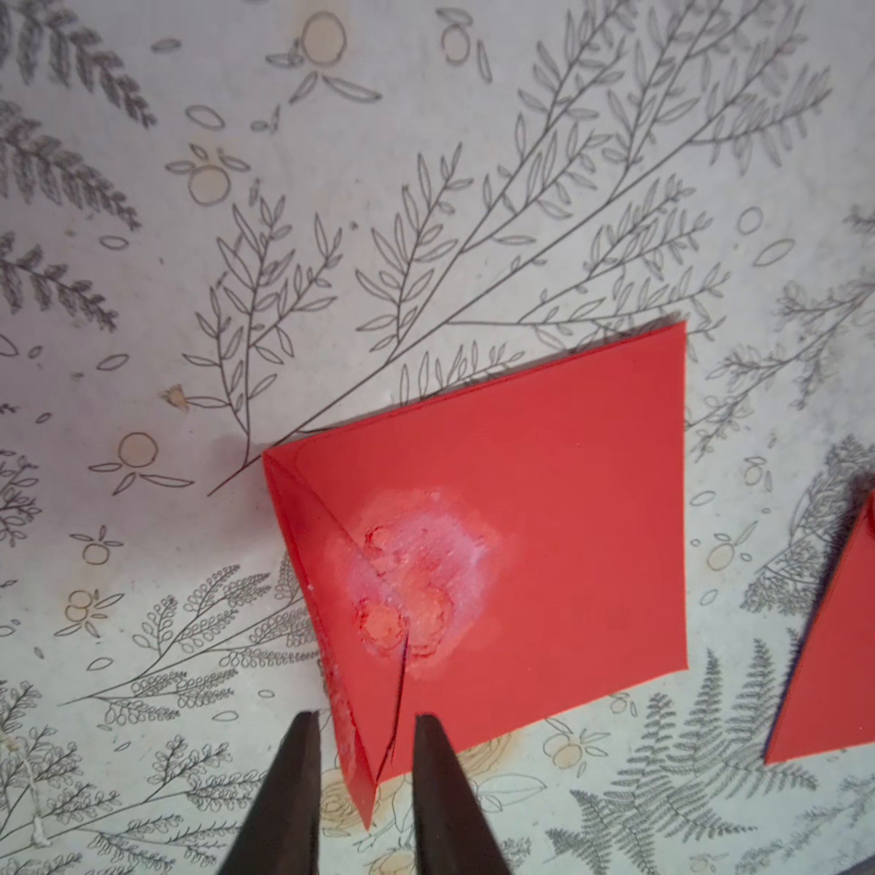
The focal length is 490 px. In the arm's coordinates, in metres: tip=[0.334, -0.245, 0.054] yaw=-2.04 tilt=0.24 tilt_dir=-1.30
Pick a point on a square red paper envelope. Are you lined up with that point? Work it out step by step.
Square red paper envelope: pixel (482, 518)
Where the gripper would land: (355, 610)
Offset right in the picture ≈ 0.033 m
Offset up in the picture ≈ 0.023 m
Picture right, in the arm's axes = (cos(yaw), sin(yaw)) = (cos(-2.04), sin(-2.04)) = (-0.452, -0.892)
Picture up, in the arm's axes = (-sin(yaw), cos(yaw)) = (0.892, -0.452)
Move = offset right × picture right + offset up × picture up = 0.033 × (-0.452, -0.892) + 0.023 × (0.892, -0.452) = (0.006, -0.040) m
Goal = tip + move = (0.334, -0.245) + (0.006, -0.040) = (0.340, -0.285) m
Length of the move = √(0.006² + (-0.040)²) = 0.040 m
Lined up (within 0.02 m)? 0.040 ≥ 0.02, so no
